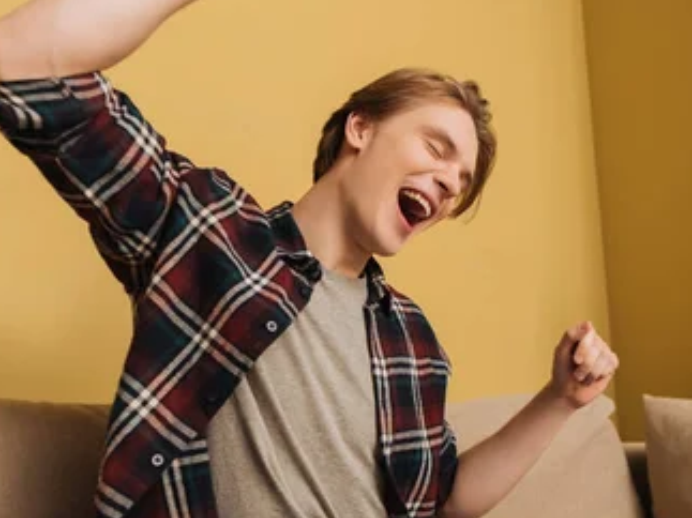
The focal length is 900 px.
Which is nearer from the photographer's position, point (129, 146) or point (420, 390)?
point (129, 146)

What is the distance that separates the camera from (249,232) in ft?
3.39

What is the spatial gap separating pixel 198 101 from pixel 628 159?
4.77ft

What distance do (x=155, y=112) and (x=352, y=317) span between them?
2.76ft

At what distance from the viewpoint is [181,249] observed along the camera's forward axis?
3.23ft

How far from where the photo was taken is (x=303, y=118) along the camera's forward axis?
6.72 ft

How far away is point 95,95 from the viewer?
0.86 m

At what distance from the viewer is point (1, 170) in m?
1.59

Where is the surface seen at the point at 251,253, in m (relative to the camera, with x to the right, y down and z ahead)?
(-0.10, -0.01, 1.01)

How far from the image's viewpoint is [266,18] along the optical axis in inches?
79.1

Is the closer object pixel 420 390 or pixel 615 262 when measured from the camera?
pixel 420 390

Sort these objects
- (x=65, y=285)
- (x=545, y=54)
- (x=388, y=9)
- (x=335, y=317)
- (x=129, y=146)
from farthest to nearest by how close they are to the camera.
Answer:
(x=545, y=54) → (x=388, y=9) → (x=65, y=285) → (x=335, y=317) → (x=129, y=146)

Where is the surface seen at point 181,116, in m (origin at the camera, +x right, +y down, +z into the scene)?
(-0.33, -0.28, 1.82)

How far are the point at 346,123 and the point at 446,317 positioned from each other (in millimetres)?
1060

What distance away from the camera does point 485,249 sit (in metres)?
2.38

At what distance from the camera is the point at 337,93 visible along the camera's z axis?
83.6 inches

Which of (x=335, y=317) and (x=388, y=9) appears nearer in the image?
(x=335, y=317)

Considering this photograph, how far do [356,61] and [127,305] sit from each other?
849 mm

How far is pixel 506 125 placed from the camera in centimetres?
253

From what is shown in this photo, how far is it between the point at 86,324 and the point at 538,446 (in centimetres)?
90

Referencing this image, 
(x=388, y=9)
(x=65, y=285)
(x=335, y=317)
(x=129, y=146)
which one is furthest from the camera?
(x=388, y=9)

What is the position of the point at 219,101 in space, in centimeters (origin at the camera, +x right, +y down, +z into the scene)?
(-26, -33, 189)

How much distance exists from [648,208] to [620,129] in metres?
0.28
